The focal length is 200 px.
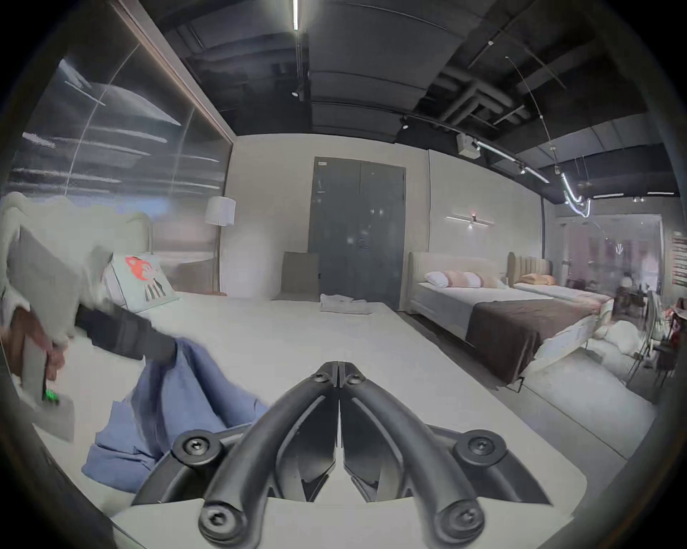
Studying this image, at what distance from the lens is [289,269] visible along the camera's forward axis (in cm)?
202.7

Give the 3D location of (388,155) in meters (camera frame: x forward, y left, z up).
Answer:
(2.882, -0.721, 1.952)

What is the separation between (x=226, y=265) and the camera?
2.70 m

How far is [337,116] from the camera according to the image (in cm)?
230.3

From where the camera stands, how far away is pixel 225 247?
2683 mm

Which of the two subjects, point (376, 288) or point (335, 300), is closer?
point (335, 300)

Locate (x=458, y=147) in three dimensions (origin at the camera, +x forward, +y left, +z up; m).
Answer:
(2.984, -2.190, 2.452)

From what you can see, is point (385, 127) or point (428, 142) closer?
point (385, 127)

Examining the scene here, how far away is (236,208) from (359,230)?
1.88 metres

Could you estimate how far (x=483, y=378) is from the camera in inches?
47.34

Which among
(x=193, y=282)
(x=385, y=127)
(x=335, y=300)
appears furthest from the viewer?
(x=385, y=127)

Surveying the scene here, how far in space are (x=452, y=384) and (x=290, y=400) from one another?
57.4 centimetres

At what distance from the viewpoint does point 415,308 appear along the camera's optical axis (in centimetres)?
280.4

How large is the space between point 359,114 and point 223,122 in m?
1.96

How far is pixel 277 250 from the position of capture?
2817 mm

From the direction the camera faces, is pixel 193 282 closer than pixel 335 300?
No

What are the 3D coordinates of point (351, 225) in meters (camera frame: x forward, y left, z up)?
(2.936, -0.112, 0.741)

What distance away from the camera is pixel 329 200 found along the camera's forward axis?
2856mm

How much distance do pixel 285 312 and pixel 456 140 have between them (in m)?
4.24

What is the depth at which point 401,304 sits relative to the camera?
3.15 m

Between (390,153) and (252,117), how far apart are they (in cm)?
245.0

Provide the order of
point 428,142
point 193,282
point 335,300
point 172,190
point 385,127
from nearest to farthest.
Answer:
point 335,300 → point 172,190 → point 193,282 → point 385,127 → point 428,142

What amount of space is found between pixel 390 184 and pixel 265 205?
6.338 feet
